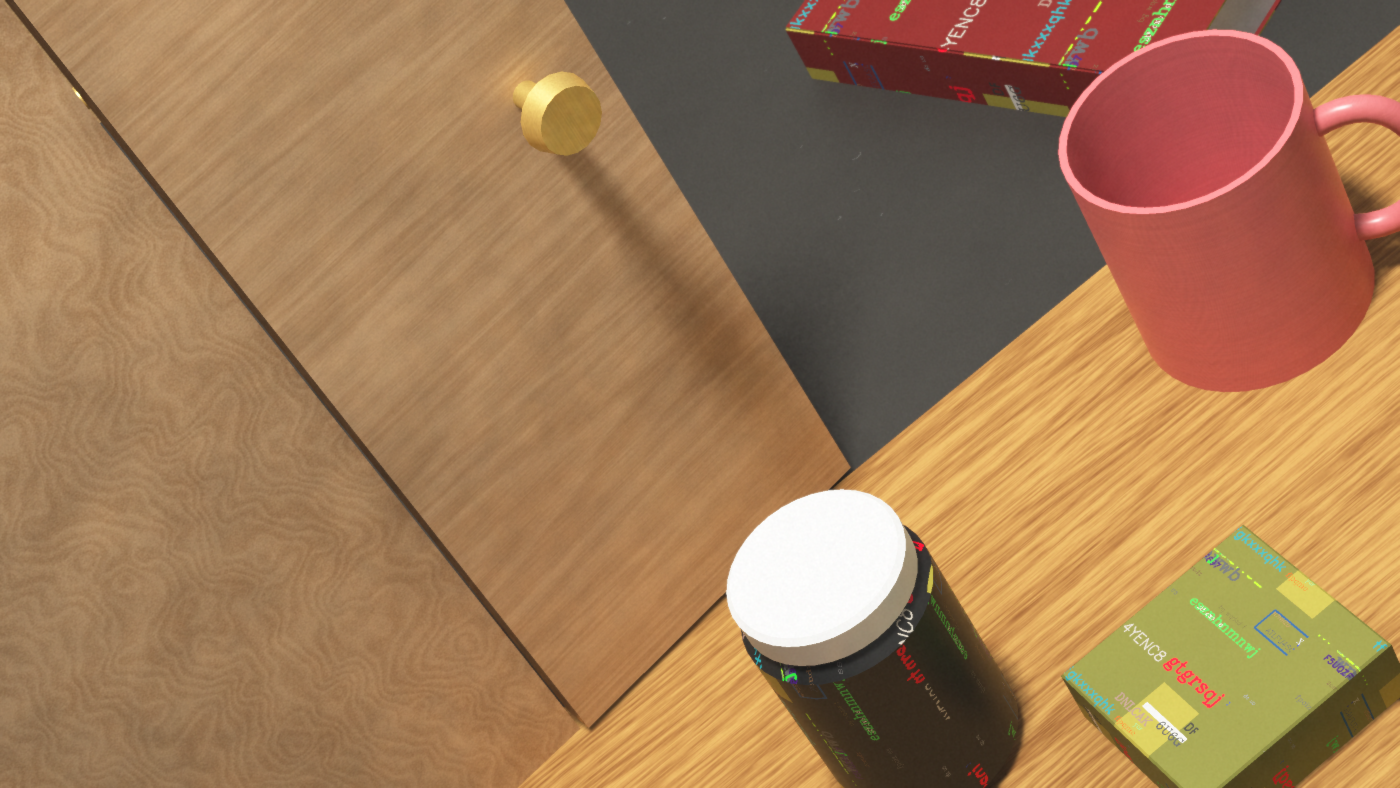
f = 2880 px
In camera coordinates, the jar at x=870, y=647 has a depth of 37.0 in.
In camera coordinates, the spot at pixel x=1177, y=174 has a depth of 43.4 in.
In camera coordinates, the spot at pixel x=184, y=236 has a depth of 35.9 in.
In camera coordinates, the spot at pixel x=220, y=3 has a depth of 34.7 in.
